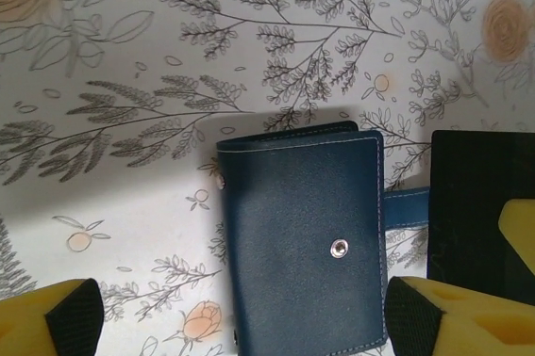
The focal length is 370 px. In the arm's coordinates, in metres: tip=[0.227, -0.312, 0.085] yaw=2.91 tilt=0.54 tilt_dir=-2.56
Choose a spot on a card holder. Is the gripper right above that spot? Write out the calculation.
Card holder: at (303, 193)
Going straight down, the gripper lands at: (180, 230)
Offset right in the picture ≈ 0.050 m
Offset up in the picture ≈ 0.016 m
Picture right, in the arm's axes = (cos(yaw), sin(yaw)) = (cos(2.91), sin(2.91)) = (-0.973, 0.230)
Picture up, in the arm's axes = (-sin(yaw), cos(yaw)) = (-0.230, -0.973)
Move = offset right * picture right + offset up * picture up = 0.050 * (-0.973, 0.230) + 0.016 * (-0.230, -0.973) = (-0.052, -0.004) m
Target = tip + move = (0.227, -0.312) + (-0.052, -0.004) = (0.175, -0.316) m
Distance to move = sqrt((-0.052)^2 + (-0.004)^2) = 0.052 m
Lined up (within 0.02 m)? 0.052 >= 0.02, so no
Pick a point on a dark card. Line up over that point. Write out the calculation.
Dark card: at (481, 169)
Going straight down, the gripper lands at: (180, 230)
Offset right in the picture ≈ 0.137 m
Offset up in the picture ≈ 0.023 m
Picture right, in the arm's axes = (cos(yaw), sin(yaw)) = (cos(2.91), sin(2.91)) = (-0.973, 0.230)
Picture up, in the arm's axes = (-sin(yaw), cos(yaw)) = (-0.230, -0.973)
Move = offset right * picture right + offset up * picture up = 0.137 * (-0.973, 0.230) + 0.023 * (-0.230, -0.973) = (-0.139, 0.009) m
Target = tip + move = (0.227, -0.312) + (-0.139, 0.009) = (0.088, -0.303) m
Distance to move = sqrt((-0.139)^2 + 0.009^2) = 0.139 m
Already lined up (within 0.02 m)? 0.139 >= 0.02, so no
